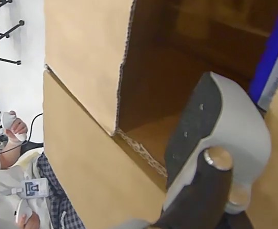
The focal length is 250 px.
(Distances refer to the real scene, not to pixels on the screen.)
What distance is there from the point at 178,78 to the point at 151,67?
0.028 m

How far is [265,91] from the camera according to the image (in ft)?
0.602

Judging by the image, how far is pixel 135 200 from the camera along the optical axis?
165 mm

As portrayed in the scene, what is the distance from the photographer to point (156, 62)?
0.252m

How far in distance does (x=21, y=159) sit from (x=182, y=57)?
927 millimetres

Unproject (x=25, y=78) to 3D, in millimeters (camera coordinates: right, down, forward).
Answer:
(-1228, -380, 2479)

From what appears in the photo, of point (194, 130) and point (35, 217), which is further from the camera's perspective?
point (35, 217)

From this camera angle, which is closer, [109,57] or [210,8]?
[109,57]

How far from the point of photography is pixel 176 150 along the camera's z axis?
0.100 metres

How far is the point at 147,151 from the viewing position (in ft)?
0.527

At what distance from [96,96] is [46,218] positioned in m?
0.860

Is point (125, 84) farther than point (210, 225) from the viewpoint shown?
Yes

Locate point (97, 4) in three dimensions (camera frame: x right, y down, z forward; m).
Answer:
(-0.023, -0.063, 0.133)

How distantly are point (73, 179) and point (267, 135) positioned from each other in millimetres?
186

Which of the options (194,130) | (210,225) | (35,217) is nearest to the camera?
(210,225)

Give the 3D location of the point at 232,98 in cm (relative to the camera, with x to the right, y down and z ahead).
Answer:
(3.1, -0.6, 9.2)

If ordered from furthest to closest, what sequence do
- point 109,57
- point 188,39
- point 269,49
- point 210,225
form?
point 188,39
point 269,49
point 109,57
point 210,225

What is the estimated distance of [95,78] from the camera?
161mm

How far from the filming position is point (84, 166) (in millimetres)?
210

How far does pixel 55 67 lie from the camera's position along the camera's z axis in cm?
20.5

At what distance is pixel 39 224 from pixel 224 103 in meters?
0.958

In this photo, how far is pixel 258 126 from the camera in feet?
0.289
